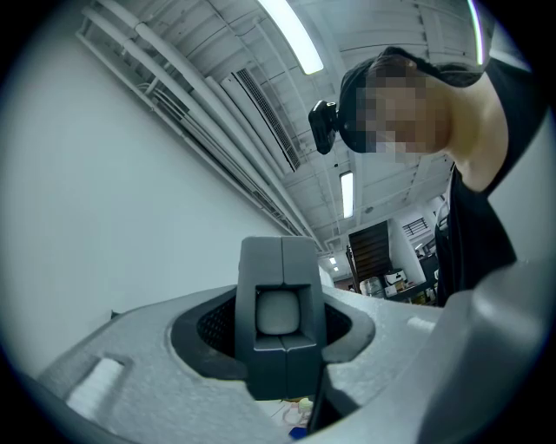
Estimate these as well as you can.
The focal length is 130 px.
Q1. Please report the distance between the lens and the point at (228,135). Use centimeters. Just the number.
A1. 116.6

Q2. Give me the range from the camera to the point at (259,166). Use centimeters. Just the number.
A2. 148.8

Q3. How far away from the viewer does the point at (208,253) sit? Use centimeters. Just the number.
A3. 97.7

